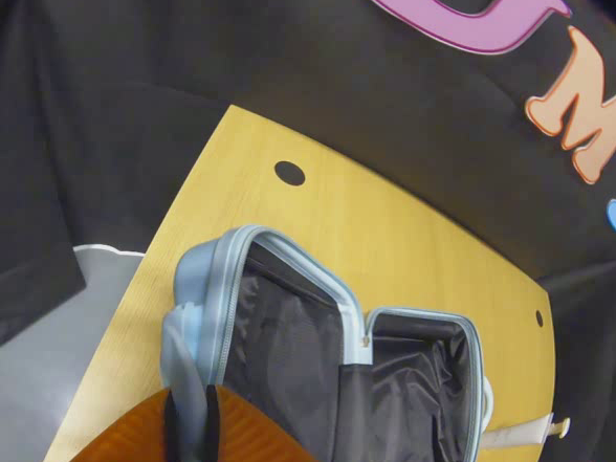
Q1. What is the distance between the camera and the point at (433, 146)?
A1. around 530 mm

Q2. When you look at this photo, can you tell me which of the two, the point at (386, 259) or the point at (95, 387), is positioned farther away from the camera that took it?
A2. the point at (386, 259)

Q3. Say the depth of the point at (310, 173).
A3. around 454 mm

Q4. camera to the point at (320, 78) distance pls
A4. around 463 mm

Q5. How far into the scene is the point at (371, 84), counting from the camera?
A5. around 463 mm

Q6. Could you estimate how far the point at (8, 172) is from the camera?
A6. around 441 mm

